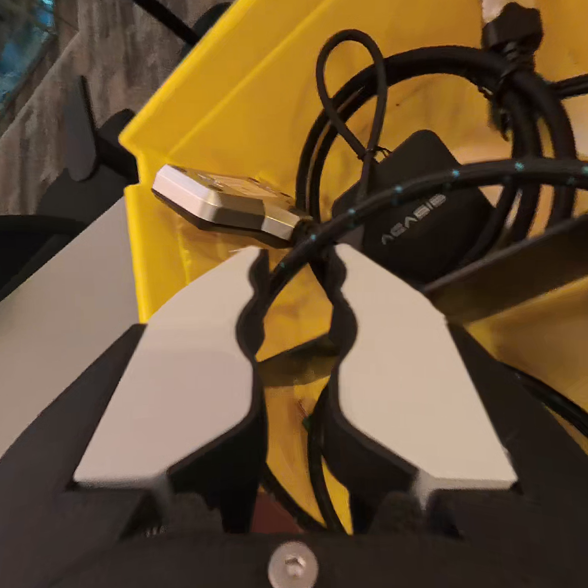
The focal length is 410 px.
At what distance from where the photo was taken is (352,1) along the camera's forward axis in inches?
6.95

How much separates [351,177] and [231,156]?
73 millimetres

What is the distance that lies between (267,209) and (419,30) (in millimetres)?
113

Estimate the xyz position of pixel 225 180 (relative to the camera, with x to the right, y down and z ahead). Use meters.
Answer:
(-0.036, -0.060, 0.212)

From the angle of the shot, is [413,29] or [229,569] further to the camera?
[413,29]

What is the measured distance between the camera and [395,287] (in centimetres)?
10.5

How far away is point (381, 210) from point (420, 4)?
127 mm

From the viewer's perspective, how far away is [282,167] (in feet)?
0.833

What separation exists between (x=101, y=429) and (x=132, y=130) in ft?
0.614

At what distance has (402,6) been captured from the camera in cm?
18.1

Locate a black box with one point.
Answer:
(410, 208)

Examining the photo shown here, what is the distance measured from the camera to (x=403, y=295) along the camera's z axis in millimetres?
102

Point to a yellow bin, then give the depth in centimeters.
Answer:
[231,71], 19.5 centimeters

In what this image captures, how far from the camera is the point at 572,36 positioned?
0.167 m

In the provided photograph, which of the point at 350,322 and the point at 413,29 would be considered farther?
the point at 413,29

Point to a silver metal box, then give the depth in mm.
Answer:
[226,201], 179 mm

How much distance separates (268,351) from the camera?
219mm

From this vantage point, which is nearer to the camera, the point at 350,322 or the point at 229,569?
the point at 229,569

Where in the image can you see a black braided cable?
[548, 169]

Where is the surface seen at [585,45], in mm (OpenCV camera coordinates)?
(118, -101, 162)

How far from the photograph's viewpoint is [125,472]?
64mm
